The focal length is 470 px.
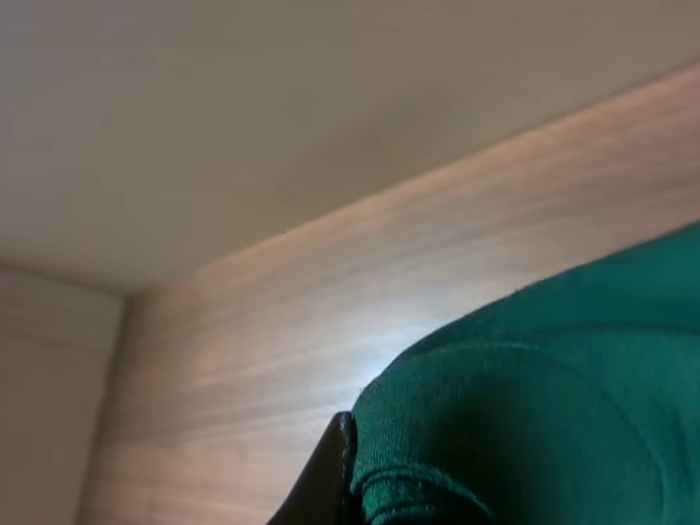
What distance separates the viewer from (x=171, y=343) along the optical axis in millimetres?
783

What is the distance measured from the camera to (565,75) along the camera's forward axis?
14.15 inches

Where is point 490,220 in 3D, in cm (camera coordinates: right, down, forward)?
(13.1, -3.9, 43.4)

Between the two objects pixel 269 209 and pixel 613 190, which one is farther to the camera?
pixel 269 209

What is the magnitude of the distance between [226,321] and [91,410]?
14.72 inches

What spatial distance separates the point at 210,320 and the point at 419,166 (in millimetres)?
407

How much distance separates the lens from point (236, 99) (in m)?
0.403

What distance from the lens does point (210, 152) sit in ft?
1.571

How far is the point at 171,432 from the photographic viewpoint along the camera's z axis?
69.8cm

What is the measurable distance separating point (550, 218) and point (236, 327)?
0.444 meters

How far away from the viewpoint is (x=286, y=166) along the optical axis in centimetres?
50.1

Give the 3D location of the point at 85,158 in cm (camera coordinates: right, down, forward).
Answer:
(-27.1, -10.7, 49.6)

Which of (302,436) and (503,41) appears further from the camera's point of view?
(302,436)

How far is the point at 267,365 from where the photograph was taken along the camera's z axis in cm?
59.5

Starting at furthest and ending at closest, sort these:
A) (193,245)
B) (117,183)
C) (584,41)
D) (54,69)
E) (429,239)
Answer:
(193,245)
(117,183)
(429,239)
(54,69)
(584,41)

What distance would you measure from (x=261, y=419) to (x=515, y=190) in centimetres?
38.8

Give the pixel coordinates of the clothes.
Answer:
[613,381]

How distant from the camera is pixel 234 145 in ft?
1.530
